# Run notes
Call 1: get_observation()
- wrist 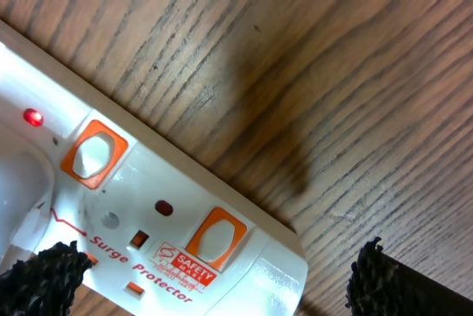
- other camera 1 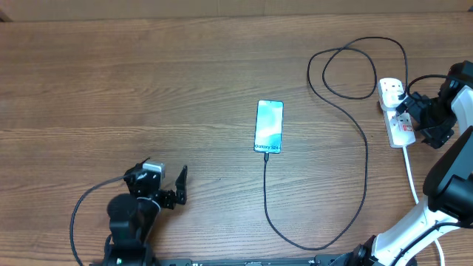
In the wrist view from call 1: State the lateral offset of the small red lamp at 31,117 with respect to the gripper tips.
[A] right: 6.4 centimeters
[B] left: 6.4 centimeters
[B] left: 6.4 centimeters
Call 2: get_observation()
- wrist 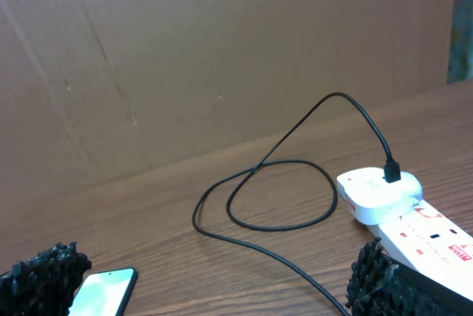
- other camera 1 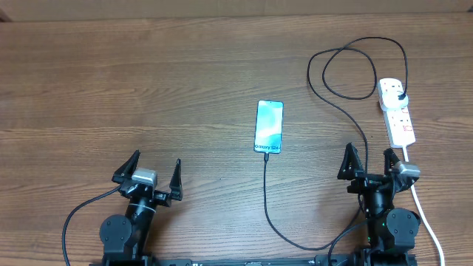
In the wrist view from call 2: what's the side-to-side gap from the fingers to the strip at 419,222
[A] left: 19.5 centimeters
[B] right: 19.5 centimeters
[B] right: 19.5 centimeters
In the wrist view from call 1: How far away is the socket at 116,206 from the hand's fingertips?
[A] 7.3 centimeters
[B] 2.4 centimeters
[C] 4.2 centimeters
[C] 4.2 centimeters
